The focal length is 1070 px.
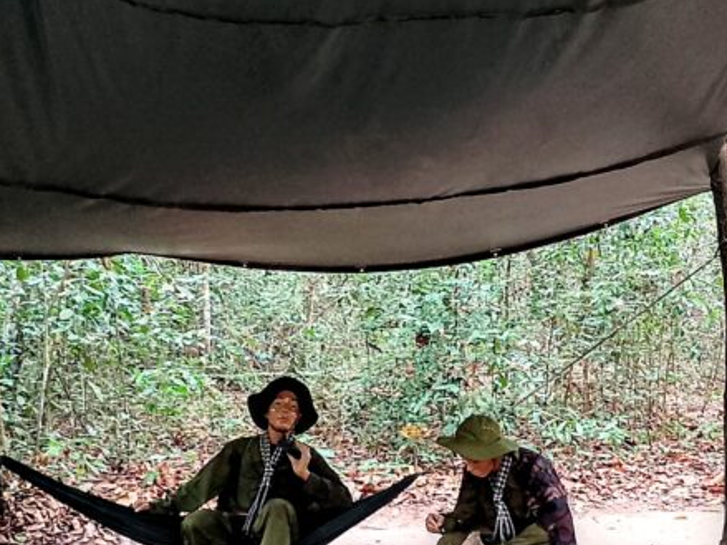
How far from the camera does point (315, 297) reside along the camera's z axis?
8.31 m

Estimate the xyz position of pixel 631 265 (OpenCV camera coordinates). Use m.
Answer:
(1.87, -0.05, 7.32)

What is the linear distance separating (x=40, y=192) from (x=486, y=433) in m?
1.61

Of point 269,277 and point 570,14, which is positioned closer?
point 570,14

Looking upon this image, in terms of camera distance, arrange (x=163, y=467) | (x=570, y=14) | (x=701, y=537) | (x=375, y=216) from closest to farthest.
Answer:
(x=570, y=14)
(x=375, y=216)
(x=701, y=537)
(x=163, y=467)

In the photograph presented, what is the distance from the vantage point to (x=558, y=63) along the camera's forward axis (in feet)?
9.89

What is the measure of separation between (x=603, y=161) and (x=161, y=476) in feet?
12.5

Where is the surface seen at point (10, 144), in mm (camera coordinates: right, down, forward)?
(-999, -363, 3249)

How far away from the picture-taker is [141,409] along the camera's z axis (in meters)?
6.92

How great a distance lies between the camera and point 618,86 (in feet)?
10.2

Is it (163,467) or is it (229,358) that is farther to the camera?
(229,358)

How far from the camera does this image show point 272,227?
397cm

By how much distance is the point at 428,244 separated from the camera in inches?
168

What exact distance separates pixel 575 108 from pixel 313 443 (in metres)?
4.61

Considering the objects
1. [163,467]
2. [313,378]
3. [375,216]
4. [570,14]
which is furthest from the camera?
[313,378]

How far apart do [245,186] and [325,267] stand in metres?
1.02

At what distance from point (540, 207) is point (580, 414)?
364 centimetres

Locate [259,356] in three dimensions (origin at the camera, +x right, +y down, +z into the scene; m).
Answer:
(-0.76, 0.63, 8.16)

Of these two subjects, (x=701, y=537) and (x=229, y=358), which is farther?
(x=229, y=358)

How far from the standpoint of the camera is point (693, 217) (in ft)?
23.9

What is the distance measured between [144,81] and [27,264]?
3.09 meters

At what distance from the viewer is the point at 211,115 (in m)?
3.21

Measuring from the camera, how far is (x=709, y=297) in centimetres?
776
